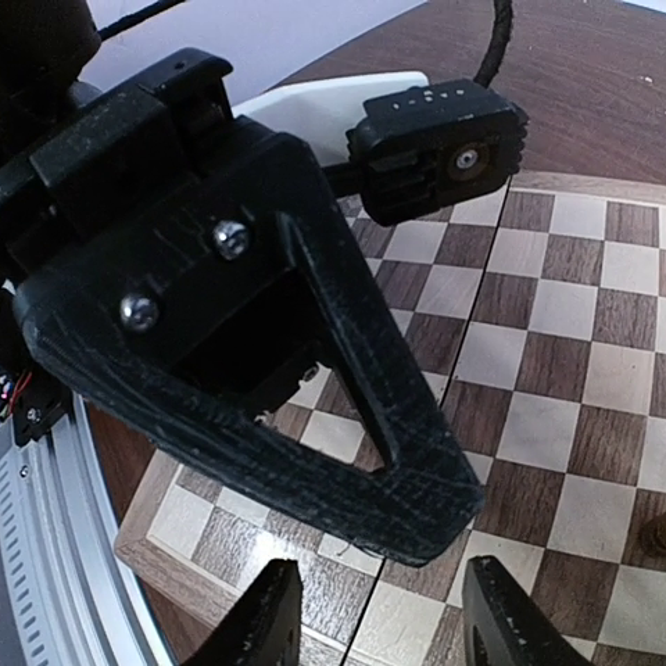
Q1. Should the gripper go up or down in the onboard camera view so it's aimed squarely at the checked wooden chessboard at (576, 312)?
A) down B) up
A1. B

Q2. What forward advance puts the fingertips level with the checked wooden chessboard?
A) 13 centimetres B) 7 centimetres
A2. A

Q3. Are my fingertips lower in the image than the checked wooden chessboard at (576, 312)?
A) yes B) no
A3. A

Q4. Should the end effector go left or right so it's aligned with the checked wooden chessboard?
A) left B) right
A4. B

